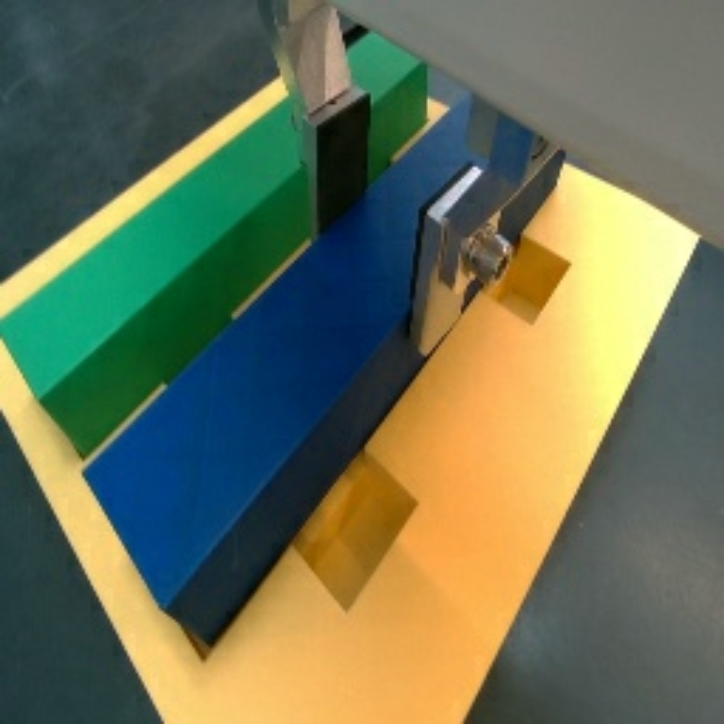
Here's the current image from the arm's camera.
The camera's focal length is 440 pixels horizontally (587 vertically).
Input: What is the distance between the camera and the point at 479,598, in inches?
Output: Depth: 4.8 inches.
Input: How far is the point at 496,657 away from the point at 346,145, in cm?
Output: Somewhere around 14.5 centimeters.
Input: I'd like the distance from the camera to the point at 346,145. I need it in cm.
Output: It's roughly 13.7 centimeters from the lens.
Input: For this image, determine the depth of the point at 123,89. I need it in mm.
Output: I'd say 308 millimeters.
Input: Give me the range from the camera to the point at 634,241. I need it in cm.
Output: I'd estimate 18.3 centimeters.
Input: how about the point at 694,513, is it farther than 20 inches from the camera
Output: no
